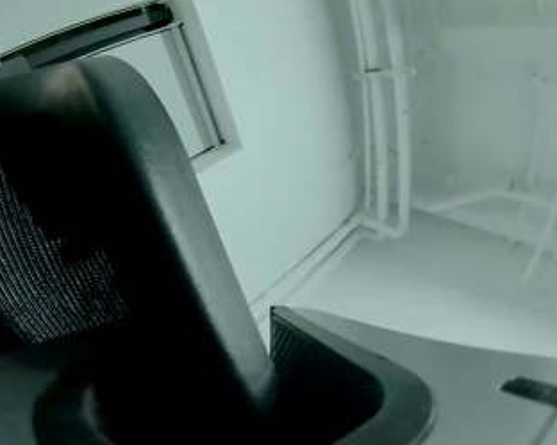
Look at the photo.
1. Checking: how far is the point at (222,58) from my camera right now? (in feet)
3.6 ft.
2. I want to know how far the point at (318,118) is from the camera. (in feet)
5.6 ft.
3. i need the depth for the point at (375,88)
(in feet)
5.3 ft.
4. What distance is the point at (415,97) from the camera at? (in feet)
6.9 ft.
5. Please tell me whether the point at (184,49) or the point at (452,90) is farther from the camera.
The point at (452,90).
